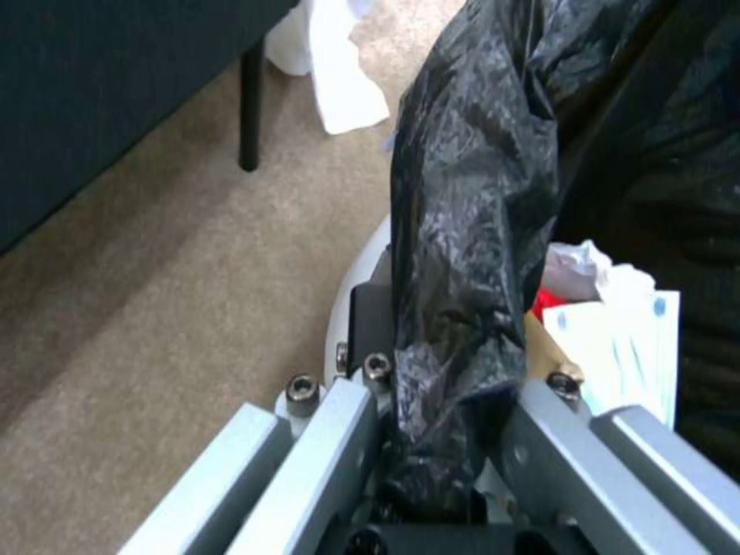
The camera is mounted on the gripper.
Compared with the white packet at pixel (617,348), is point (330,72) closer to the camera? (yes/no)
Answer:
No.
Report the depth value at point (724,422). Measure in inches.
Answer:
7.7 inches.
